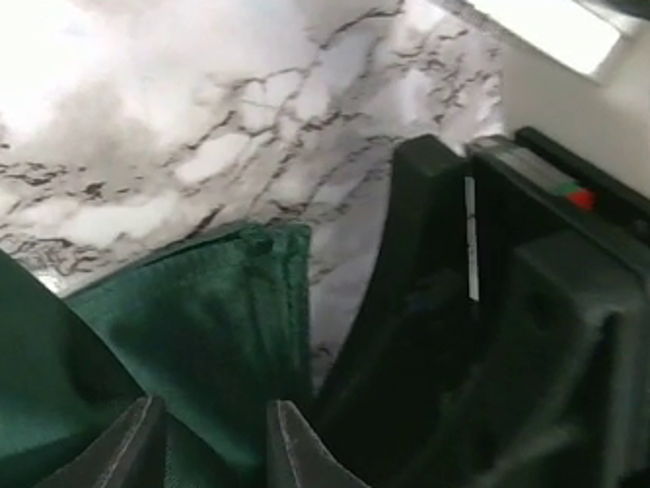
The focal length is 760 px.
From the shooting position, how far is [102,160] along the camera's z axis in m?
0.163

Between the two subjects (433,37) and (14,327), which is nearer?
(14,327)

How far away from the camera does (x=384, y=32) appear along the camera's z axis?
0.764ft

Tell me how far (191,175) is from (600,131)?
8.9 cm

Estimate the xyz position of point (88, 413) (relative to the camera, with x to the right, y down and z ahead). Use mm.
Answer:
(-46, 33, 144)

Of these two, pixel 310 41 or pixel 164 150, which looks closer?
pixel 164 150

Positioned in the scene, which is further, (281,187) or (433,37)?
(433,37)

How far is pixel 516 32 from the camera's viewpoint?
13.5cm

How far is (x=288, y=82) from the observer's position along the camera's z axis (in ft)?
0.670

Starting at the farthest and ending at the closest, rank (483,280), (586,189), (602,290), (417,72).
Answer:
(417,72) > (483,280) > (586,189) > (602,290)

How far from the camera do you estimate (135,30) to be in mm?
165

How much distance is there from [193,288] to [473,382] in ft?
0.232

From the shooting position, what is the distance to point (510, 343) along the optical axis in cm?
15.0

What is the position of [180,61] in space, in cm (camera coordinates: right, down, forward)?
(-3.3, -4.1, 17.6)

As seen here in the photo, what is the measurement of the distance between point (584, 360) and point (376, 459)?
8.4cm

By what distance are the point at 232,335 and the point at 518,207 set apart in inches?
3.04

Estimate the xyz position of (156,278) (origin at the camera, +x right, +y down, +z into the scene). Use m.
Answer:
(-0.040, 0.008, 0.176)

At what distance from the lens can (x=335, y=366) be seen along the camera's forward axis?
203 mm

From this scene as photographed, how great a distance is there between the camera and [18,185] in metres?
0.148

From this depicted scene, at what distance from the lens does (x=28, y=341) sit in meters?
0.138

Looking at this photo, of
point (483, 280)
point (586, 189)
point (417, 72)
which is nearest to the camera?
point (586, 189)

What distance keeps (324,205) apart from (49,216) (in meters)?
0.088

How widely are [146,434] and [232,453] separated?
74 millimetres
